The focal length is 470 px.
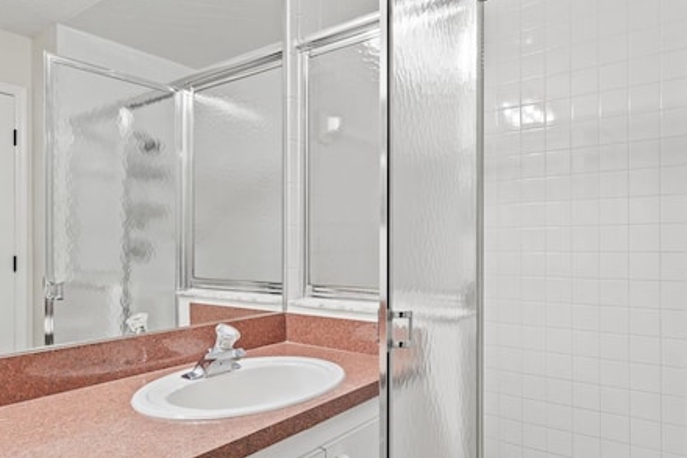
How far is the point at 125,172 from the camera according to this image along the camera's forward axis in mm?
1422

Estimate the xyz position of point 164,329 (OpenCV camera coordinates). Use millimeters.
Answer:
(-529, 300, 1488)

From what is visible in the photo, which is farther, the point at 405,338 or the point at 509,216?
the point at 509,216

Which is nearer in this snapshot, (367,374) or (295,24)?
(367,374)

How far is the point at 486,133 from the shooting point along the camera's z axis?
7.25 ft

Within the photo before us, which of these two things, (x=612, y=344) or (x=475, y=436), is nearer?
(x=475, y=436)

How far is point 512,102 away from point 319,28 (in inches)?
37.1

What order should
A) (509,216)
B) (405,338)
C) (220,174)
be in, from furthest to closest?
(509,216) → (220,174) → (405,338)

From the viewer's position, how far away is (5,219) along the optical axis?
1153mm

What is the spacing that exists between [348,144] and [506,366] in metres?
1.26

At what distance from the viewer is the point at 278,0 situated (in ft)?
6.03

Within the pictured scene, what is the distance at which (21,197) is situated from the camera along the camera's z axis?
3.86 feet

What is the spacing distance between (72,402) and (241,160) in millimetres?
936

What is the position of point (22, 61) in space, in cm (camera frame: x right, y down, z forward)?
(-74, -39, 118)

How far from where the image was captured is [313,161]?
188cm

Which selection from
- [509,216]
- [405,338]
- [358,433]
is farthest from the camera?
[509,216]

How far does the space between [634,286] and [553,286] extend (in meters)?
0.33

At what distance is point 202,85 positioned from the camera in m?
1.64

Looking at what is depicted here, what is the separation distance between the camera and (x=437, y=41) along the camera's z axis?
105cm

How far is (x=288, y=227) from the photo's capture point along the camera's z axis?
1.86 m

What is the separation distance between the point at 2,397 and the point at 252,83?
3.95ft

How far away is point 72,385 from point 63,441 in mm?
351

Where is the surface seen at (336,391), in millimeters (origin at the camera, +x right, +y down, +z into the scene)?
(-13, 416, 1217)
